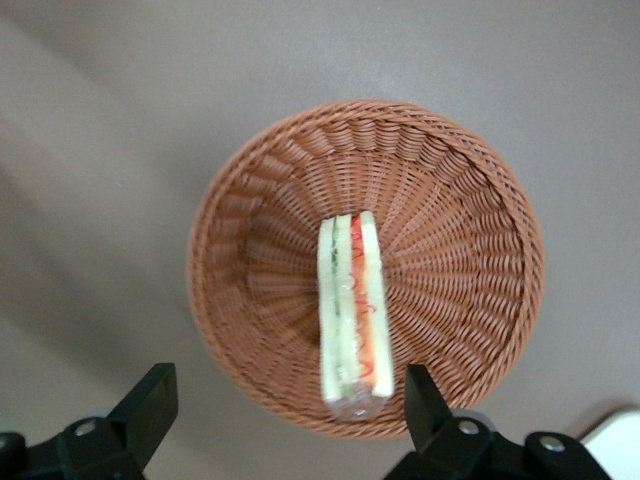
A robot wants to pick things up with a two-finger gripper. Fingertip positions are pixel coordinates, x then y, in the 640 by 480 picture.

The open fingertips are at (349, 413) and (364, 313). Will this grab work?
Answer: No

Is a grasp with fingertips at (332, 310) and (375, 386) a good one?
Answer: No

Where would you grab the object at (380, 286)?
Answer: [[304, 352], [406, 343]]

